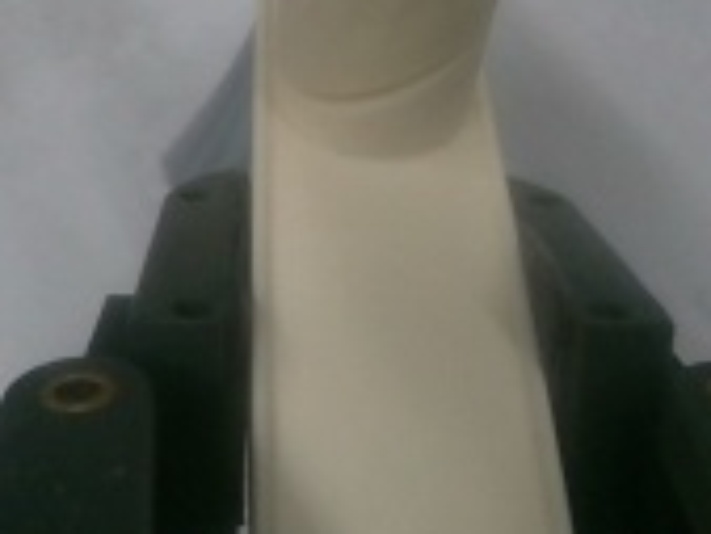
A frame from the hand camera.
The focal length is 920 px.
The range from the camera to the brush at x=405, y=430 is 82mm.
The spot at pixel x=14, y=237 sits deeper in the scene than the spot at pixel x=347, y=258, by 109mm.
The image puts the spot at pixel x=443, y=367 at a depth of 86mm.
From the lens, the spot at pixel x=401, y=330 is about 88mm away.
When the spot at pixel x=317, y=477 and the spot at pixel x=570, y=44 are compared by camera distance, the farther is the spot at pixel x=570, y=44.
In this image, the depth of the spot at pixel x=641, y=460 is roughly 82mm.
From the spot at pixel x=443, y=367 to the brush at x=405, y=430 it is 7mm.
